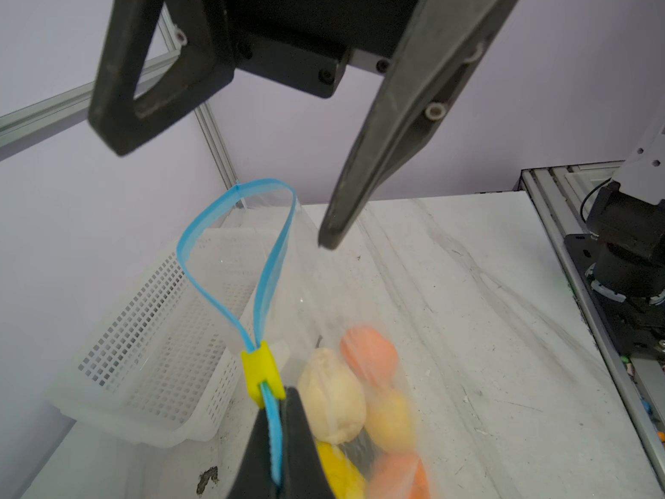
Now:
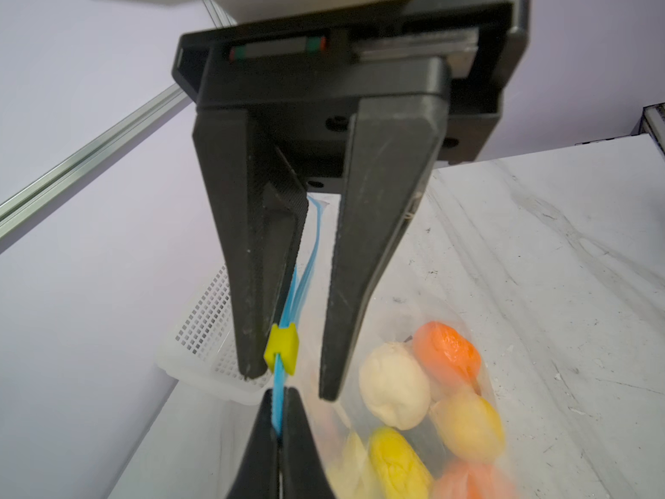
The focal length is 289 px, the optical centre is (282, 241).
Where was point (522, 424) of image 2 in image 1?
[438, 447]
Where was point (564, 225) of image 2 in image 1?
[468, 261]
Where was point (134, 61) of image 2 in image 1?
[56, 42]
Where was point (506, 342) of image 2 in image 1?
[424, 367]
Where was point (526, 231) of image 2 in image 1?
[440, 264]
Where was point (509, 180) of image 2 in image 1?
[426, 217]
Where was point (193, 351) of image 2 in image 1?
[100, 383]
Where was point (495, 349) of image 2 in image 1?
[415, 374]
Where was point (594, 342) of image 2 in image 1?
[492, 365]
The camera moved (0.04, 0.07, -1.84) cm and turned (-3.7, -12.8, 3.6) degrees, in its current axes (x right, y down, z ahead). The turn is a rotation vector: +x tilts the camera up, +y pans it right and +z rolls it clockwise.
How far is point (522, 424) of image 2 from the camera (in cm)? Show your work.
In image 1: (438, 447)
Lens distortion: small, but non-square pixels can throw off triangulation
Depth by eye ≈ 30.0 cm
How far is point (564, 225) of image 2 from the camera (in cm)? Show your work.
In image 1: (468, 261)
Lens distortion: small
Corrected for the turn = (468, 261) rotated by (3.7, 12.8, -3.6) degrees = (577, 228)
Disparity in x = 577 - 564 = 13 px
Pixels from centre = 577 - 282 = 295 px
Depth = (focal length · move right - pixels from centre · move ahead) / disparity = (289 · 0.04 - 295 · (-1.84)) / 13 = (11.56 - (-542.8)) / 13 = 554.36 / 13 = 42.6 cm
